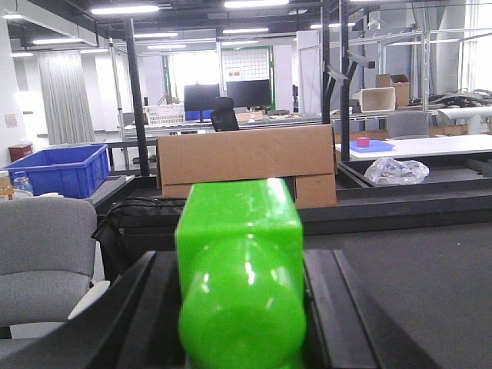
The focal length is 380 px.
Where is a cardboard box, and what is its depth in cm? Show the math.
Location: (289, 151)
Endpoints: (159, 174), (333, 165)
Size in the image = sqrt((333 - 159)**2 + (174 - 165)**2) = 174 px
True size ~ 44.6 cm
Distance = focal length * true size / size in the image = 380 * 44.6 / 174 = 97.4 cm
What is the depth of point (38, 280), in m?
1.158
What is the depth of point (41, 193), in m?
1.402
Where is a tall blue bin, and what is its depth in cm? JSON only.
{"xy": [72, 172], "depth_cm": 142.9}
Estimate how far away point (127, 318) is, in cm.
8.2
